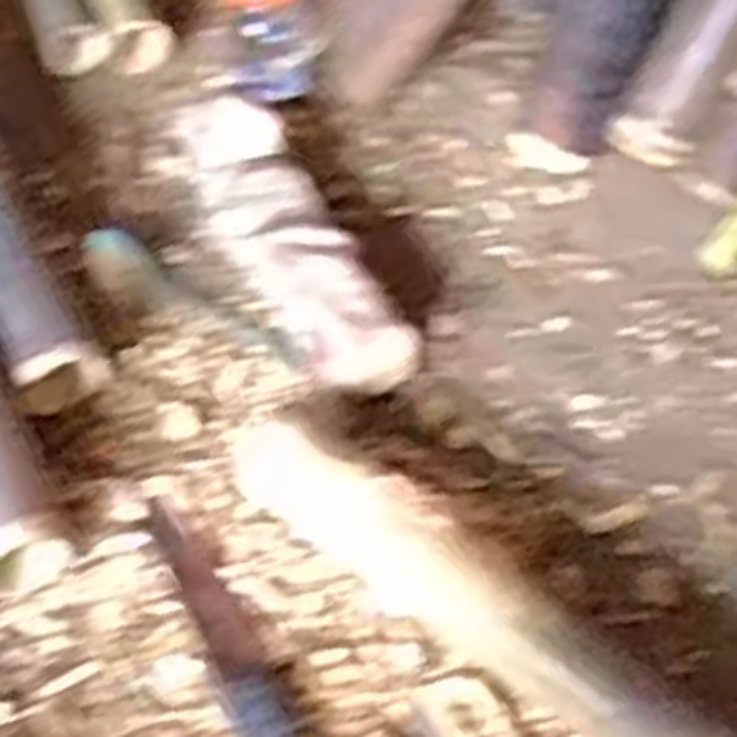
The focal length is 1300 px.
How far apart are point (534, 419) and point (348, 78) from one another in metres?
0.39

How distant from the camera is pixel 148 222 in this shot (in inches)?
40.80

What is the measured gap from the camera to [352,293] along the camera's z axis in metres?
0.91

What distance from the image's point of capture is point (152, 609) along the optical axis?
819mm

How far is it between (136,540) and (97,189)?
33.8cm

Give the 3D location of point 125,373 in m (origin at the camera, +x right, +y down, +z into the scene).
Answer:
(-0.178, 0.004, 0.940)

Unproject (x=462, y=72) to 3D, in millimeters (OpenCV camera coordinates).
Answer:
(83, -263, 1163)

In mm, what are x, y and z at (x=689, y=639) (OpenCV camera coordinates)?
(192, 162, 795)

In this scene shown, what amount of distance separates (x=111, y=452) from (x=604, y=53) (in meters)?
0.47

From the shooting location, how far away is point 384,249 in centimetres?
100.3

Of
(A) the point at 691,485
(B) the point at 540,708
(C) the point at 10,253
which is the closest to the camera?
(B) the point at 540,708

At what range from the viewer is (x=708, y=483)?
870 millimetres

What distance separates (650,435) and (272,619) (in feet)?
0.94

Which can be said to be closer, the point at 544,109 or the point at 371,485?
the point at 371,485

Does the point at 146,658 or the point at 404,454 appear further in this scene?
the point at 404,454

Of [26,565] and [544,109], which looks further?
[544,109]

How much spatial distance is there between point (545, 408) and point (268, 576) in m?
0.23

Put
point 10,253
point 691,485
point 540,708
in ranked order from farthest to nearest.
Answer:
point 10,253
point 691,485
point 540,708

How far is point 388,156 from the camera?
1.09 metres

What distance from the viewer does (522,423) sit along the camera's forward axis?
0.91 metres

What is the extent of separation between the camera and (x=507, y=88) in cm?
113.9

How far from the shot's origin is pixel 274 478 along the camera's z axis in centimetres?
83.8

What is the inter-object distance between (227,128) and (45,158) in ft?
0.56
